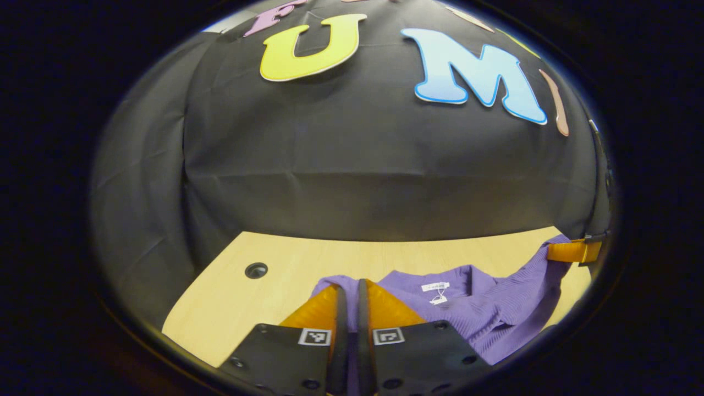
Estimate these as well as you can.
Question: What distance separates point (256, 240) from the camera?
Answer: 43.1 centimeters

Question: Which of these two is further from the camera: point (363, 132), point (467, 237)?
Answer: point (467, 237)

Question: Find the distance between point (308, 278) and the camera.
Answer: 31.7 centimeters

Question: How far away from the viewer does point (260, 134) sit?
Answer: 39.3 centimeters

Question: For this photo, is point (210, 133) or point (369, 94) closer to the camera?
Answer: point (369, 94)

Question: How far do you reckon point (363, 132) is from point (308, 278)?
Answer: 36.4 centimeters

